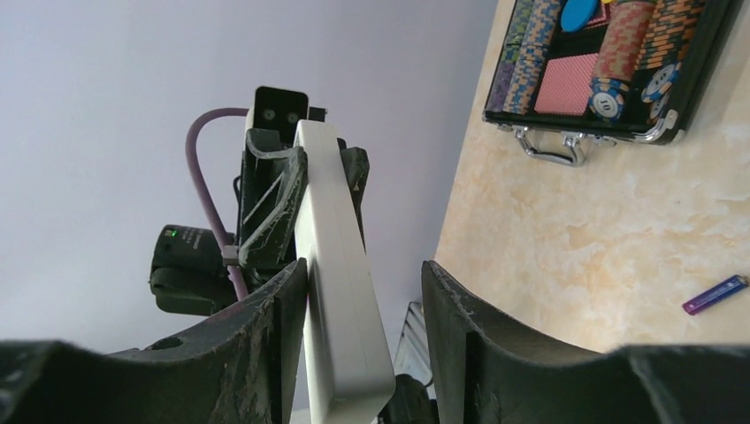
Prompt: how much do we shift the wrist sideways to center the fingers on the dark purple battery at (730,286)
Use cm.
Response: 25.6 cm to the right

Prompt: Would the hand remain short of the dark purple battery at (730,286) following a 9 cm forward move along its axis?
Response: No

